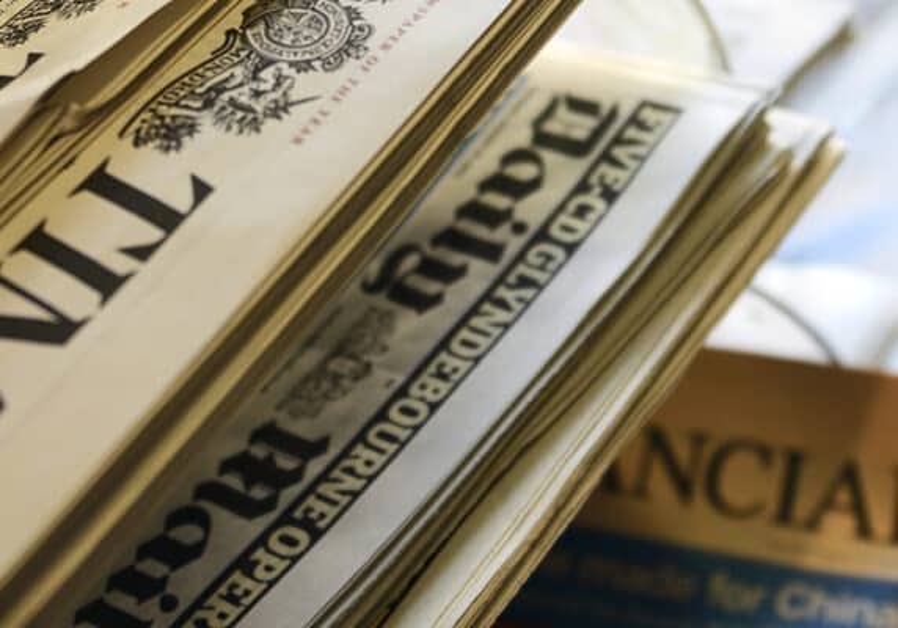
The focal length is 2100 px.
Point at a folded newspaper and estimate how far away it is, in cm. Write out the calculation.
Pixel: (434, 366)
Endpoints: (32, 624), (810, 121)
Size in pixels = sqrt((810 - 32)^2 + (624 - 121)^2) = 926 px
Actual size ≈ 27.0 cm
Depth = focal length * actual size / size in pixels = 2100 * 27.0 / 926 = 61.2 cm
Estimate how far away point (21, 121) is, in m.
0.519
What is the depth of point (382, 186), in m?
0.529
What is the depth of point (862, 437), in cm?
71.3
